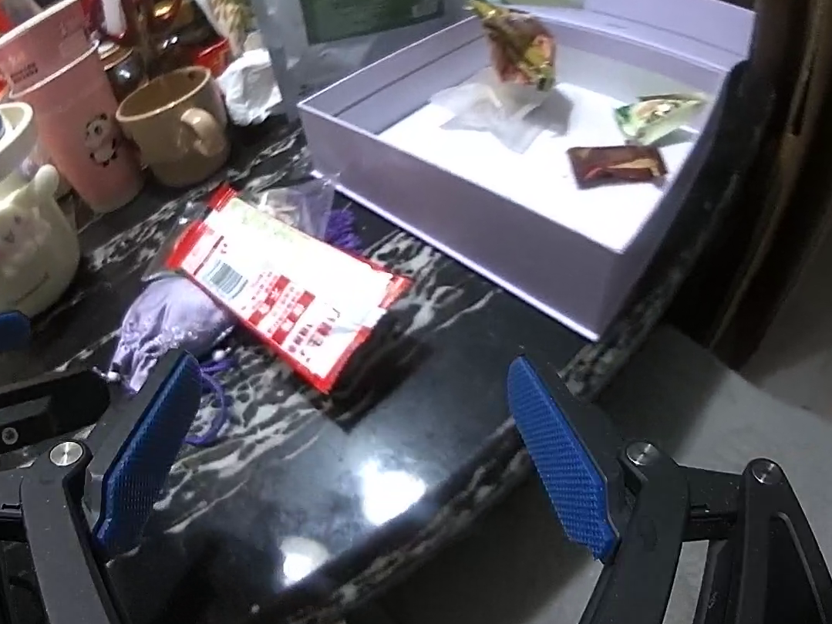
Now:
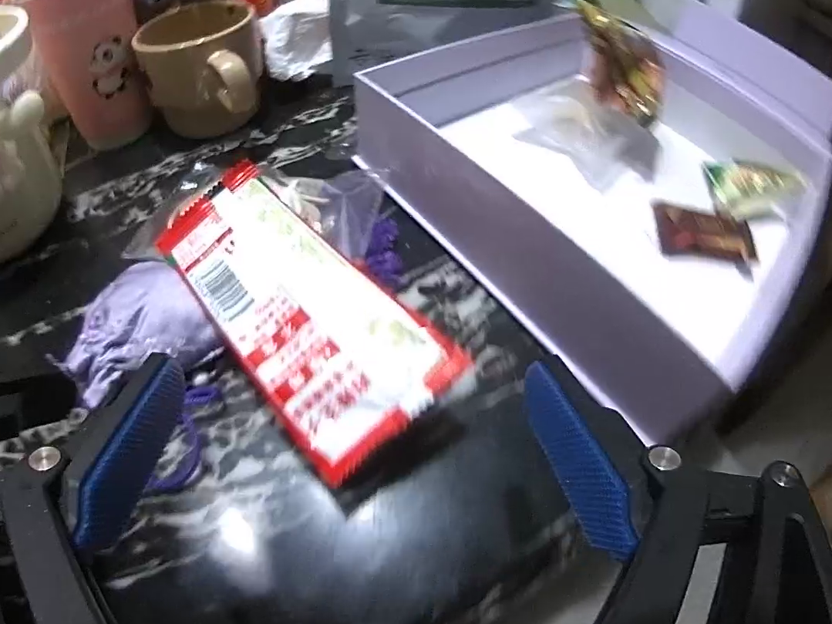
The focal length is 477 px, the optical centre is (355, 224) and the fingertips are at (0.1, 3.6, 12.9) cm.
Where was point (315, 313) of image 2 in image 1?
[293, 276]
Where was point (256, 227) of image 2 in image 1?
[241, 229]
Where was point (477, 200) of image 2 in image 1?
[406, 177]
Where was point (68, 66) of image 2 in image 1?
[67, 145]
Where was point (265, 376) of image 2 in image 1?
[264, 328]
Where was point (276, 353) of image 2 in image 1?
[269, 311]
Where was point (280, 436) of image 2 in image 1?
[287, 384]
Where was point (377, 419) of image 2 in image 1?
[351, 339]
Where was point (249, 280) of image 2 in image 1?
[242, 267]
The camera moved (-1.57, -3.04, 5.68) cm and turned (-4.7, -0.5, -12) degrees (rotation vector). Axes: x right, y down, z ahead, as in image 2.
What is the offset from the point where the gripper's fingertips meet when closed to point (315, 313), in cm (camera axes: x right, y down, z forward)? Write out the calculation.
Match in image 1: (293, 276)
Lens distortion: small
Without the rotation = (293, 276) rotated by (4.7, 0.5, 12) degrees = (292, 223)
Shift in y = 223 − 313 = -90 px
Pixels from centre = 223 − 224 = -1 px
Depth = (focal length × move down − pixels from centre × move ahead) / shift = (477 × (-3.04) − (-1) × 5.68) / (-90) = (-1450.08 − (-5.68)) / (-90) = -1444.4 / (-90) = 16.0 cm
Right of the camera = (x − centre x) × depth / focal length = (315 − 355) × 16.0 / 477 = -1.3 cm
Down from the camera = (y − centre y) × depth / focal length = (313 − 224) × 16.0 / 477 = 3.0 cm
Offset = (right, down, depth) − fingertips = (-1.3, 3.0, 16.0) − (0.1, 3.6, 12.9) = (-1.4, -0.6, 3.1) cm
Between the fingers? no
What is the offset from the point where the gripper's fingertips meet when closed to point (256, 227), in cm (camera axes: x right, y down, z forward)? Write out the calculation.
Match in image 1: (241, 229)
Lens distortion: small
Without the rotation = (241, 229) rotated by (4.7, 0.5, 12) degrees = (250, 167)
Shift in y = 167 − 227 = -60 px
Pixels from centre = 167 − 224 = -57 px
Depth = (focal length × move down − pixels from centre × move ahead) / shift = (477 × (-3.04) − (-57) × 5.68) / (-60) = (-1450.08 − (-323.76)) / (-60) = -1126.32 / (-60) = 18.8 cm
Right of the camera = (x − centre x) × depth / focal length = (256 − 355) × 18.8 / 477 = -3.9 cm
Down from the camera = (y − centre y) × depth / focal length = (227 − 224) × 18.8 / 477 = 0.1 cm
Offset = (right, down, depth) − fingertips = (-3.9, 0.1, 18.8) − (0.1, 3.6, 12.9) = (-4.0, -3.5, 5.9) cm
Between the fingers? no
